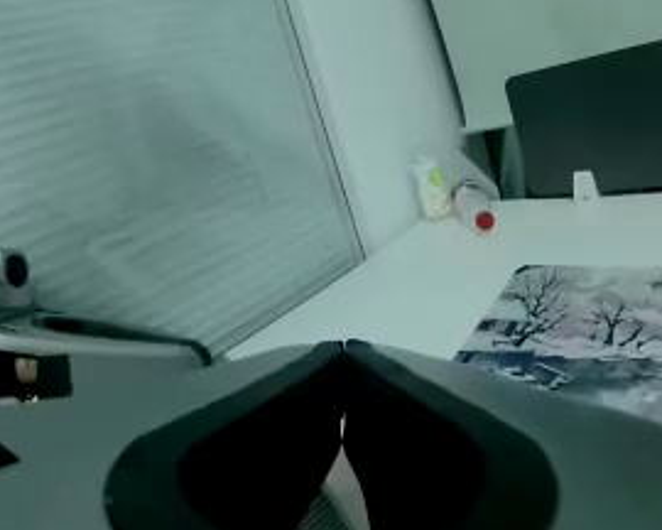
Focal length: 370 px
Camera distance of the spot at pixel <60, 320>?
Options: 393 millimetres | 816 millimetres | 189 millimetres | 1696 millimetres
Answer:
189 millimetres
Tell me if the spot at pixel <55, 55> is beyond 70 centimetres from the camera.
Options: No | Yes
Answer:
No
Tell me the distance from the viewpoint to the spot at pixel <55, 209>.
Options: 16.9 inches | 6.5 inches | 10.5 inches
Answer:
16.9 inches
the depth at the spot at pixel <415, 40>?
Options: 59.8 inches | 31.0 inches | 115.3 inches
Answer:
31.0 inches
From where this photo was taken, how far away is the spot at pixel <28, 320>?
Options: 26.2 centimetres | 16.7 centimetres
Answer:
16.7 centimetres
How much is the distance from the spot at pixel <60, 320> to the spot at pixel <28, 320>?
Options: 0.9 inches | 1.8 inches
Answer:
0.9 inches
